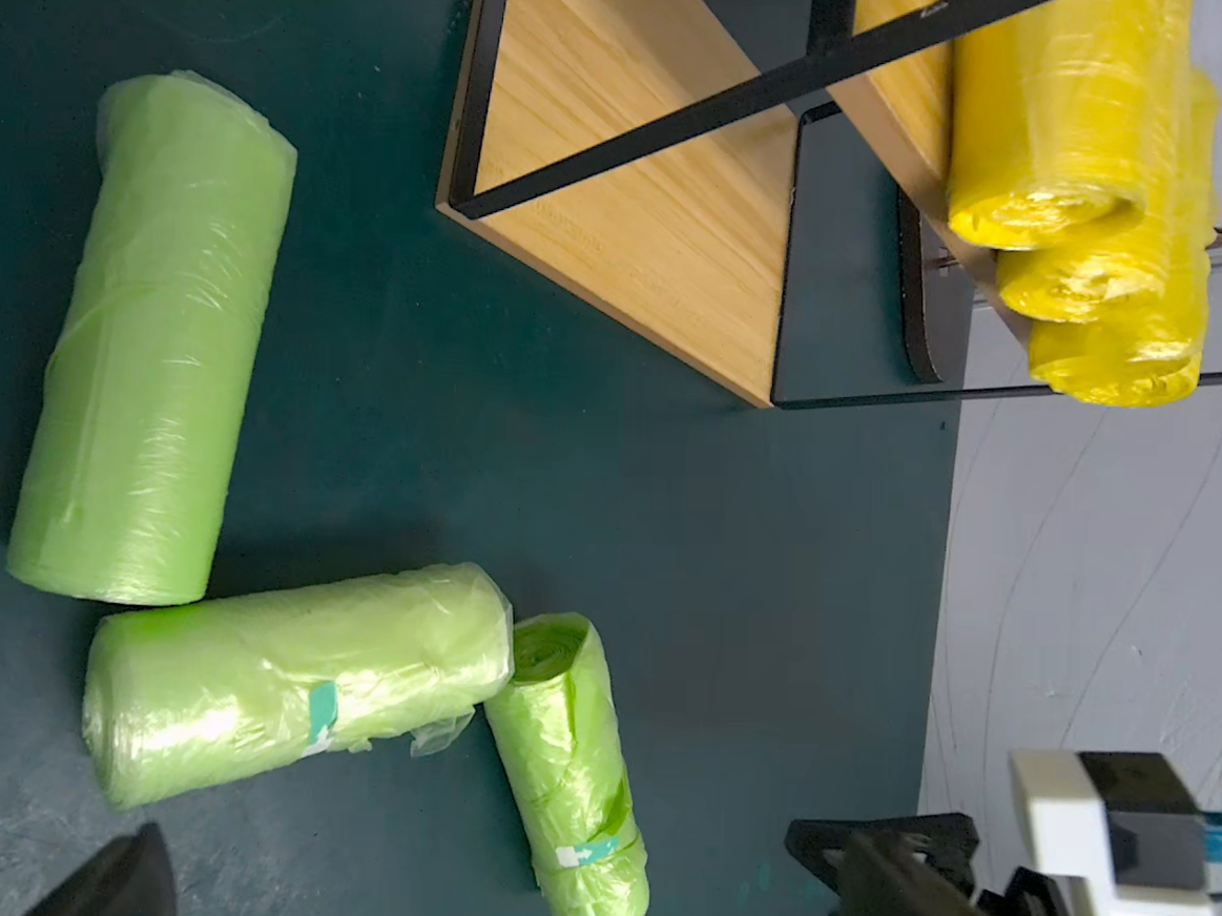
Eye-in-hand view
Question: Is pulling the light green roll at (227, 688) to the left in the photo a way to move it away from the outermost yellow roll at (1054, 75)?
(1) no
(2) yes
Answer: (2)

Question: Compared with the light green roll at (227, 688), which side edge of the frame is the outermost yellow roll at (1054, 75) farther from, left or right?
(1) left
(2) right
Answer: (1)

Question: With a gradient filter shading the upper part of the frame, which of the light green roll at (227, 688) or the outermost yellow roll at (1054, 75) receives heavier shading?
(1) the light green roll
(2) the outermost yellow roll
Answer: (2)

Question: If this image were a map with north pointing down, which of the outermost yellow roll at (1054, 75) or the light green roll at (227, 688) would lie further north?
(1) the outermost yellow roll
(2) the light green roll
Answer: (2)

